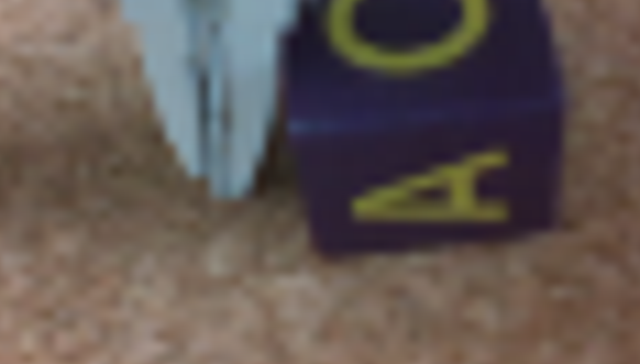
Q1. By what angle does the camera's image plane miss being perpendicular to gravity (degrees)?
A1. 31

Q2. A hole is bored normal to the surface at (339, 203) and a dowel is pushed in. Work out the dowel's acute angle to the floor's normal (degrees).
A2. 88

